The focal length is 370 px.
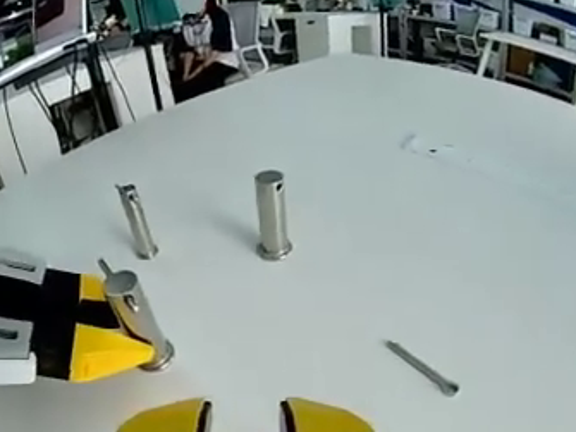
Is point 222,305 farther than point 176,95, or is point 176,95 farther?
point 176,95

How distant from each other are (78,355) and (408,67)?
0.95 meters

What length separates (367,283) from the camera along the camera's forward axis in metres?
0.25

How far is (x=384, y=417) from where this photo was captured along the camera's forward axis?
166mm

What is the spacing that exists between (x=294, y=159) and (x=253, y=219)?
0.12 m

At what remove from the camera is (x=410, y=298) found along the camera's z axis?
0.773 feet

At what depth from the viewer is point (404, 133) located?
0.48 meters

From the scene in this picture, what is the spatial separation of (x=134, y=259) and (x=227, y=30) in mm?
2375

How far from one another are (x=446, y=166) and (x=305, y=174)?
0.553 feet

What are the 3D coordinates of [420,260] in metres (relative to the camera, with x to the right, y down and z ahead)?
(0.103, 0.032, 0.267)

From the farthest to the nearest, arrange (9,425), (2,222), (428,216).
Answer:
1. (2,222)
2. (428,216)
3. (9,425)

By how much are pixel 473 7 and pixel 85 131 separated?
491.6 cm

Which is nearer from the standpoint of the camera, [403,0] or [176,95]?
[176,95]

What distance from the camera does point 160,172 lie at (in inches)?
16.35

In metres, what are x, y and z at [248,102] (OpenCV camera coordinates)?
(-0.066, -0.205, 0.633)

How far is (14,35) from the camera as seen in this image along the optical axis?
308.3 centimetres

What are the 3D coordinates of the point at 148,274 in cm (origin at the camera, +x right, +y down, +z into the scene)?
(-10.7, 4.5, 26.6)

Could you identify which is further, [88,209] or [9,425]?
[88,209]

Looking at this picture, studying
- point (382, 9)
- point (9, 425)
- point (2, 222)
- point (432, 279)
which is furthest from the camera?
point (382, 9)

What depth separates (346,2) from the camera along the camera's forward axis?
4.05 m

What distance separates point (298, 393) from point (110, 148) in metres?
0.47

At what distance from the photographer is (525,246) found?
0.893 feet

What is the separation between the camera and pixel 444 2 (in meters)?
4.19
